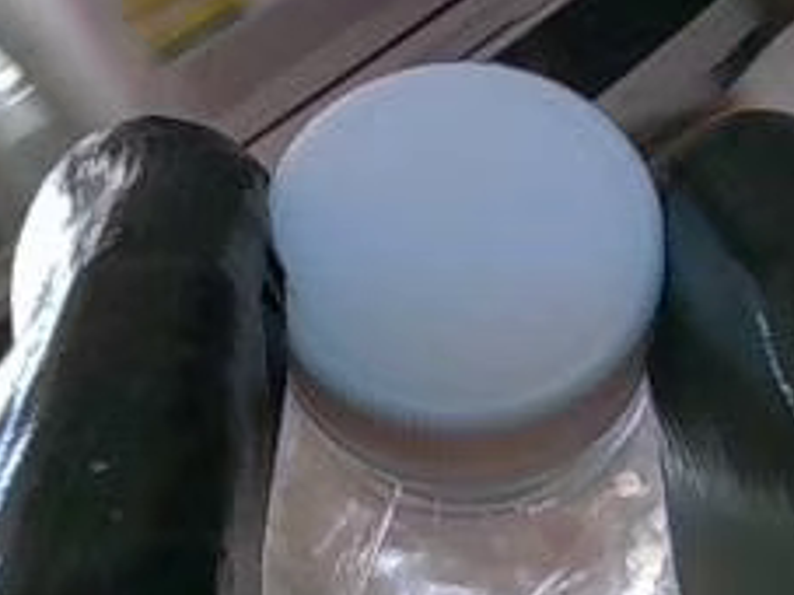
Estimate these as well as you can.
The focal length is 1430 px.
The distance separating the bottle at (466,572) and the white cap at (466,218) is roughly 3 cm.
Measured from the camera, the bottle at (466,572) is 11 cm away.
